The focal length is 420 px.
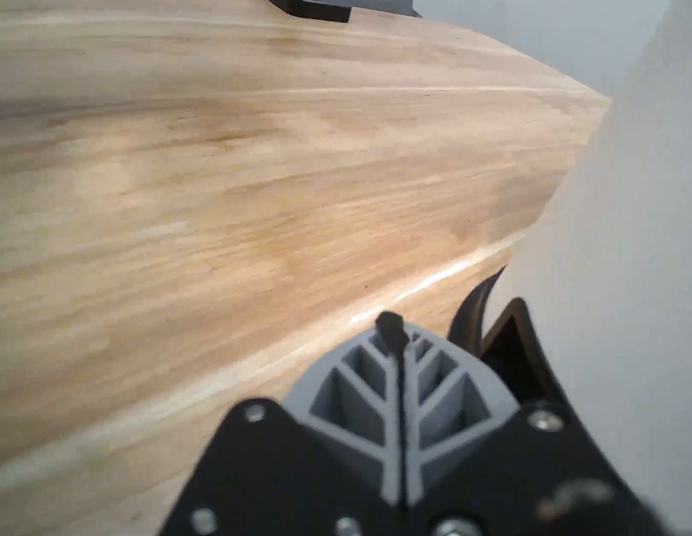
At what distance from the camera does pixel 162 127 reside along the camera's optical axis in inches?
9.04

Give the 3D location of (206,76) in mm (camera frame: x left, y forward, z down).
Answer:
(104, 292, -138)

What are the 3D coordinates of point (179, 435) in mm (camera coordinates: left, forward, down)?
(48, 121, 48)

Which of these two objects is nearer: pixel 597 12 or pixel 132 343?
pixel 132 343

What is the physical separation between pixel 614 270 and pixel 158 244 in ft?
0.53

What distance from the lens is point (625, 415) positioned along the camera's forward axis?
8.0cm

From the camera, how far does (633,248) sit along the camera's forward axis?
8.1 centimetres

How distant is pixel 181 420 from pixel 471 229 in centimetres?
17.7

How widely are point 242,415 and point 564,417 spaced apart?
58mm

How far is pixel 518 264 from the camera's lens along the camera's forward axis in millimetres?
136

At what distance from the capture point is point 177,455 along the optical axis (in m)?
0.12

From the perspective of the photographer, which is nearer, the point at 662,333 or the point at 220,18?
the point at 662,333

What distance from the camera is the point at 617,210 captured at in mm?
87

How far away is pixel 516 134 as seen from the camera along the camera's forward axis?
14.89 inches

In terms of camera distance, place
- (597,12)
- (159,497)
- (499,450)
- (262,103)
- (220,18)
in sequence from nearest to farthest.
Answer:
(499,450), (159,497), (262,103), (220,18), (597,12)

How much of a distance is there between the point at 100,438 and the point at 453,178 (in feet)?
0.79

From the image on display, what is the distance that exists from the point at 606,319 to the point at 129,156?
0.21 meters

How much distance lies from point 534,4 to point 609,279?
2.94 m

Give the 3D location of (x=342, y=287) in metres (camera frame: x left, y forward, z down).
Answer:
(0.002, 0.178, 0.008)

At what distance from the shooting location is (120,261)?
0.522 feet

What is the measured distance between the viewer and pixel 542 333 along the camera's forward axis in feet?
0.35

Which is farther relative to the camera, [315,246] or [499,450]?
[315,246]

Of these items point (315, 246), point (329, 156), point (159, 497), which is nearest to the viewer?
point (159, 497)
